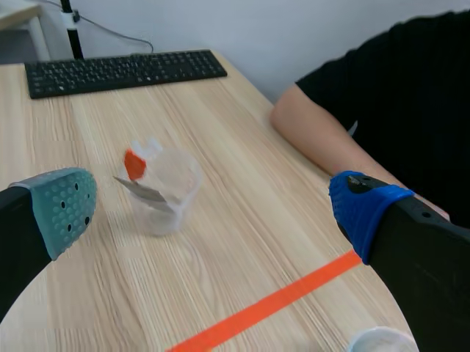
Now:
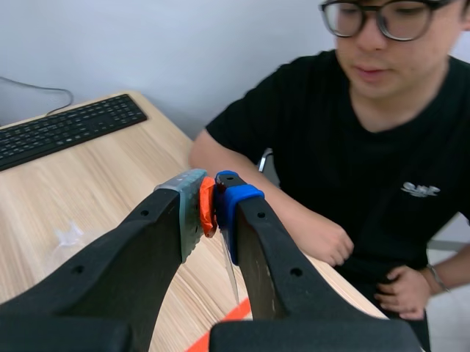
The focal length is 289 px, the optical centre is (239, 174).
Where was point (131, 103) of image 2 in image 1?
[212, 58]
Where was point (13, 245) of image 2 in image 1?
[83, 159]
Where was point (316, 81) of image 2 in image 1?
[442, 36]
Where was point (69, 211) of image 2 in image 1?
[141, 140]
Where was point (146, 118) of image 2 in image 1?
[226, 74]
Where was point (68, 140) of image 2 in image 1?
[148, 79]
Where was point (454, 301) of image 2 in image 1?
out of view
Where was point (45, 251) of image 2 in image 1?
[113, 171]
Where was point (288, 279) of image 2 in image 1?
on the gripper
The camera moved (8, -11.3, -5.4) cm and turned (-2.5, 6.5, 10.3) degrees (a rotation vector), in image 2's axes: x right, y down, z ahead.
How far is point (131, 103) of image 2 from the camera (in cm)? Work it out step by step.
Match in image 1: (212, 58)
Lens distortion: small
With the camera's turn undone = (212, 58) rotated by (2.5, -6.5, -10.3) degrees = (155, 50)
Shift in y = 50 - 103 = -53 px
Pixels from centre = 50 - 174 = -124 px
Depth = (focal length · move down - pixels from centre · move ahead) / shift = (289 · (-11.3) - (-124) · (-5.4)) / (-53) = (-3265.7 - 669.6) / (-53) = -3935.3 / (-53) = 74.3 cm
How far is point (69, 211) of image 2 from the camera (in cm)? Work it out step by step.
Match in image 1: (141, 140)
Lens distortion: small
With the camera's turn undone = (141, 140) rotated by (2.5, -6.5, -10.3) degrees = (96, 147)
Shift in y = 147 - 211 = -64 px
Pixels from centre = 147 - 174 = -27 px
Depth = (focal length · move down - pixels from centre · move ahead) / shift = (289 · (-11.3) - (-27) · (-5.4)) / (-64) = (-3265.7 - 145.8) / (-64) = -3411.5 / (-64) = 53.3 cm
